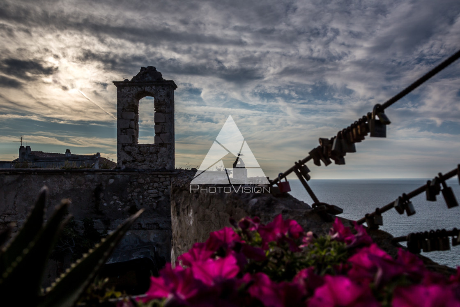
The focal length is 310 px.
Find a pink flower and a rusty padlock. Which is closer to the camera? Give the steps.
Pink flower: at (215, 269), depth: about 45.4 cm
Rusty padlock: at (378, 123), depth: about 68.6 cm
Comparison: 45.4 < 68.6
Answer: pink flower
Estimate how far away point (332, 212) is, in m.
0.809
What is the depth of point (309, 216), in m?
0.825
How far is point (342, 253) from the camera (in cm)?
54.1
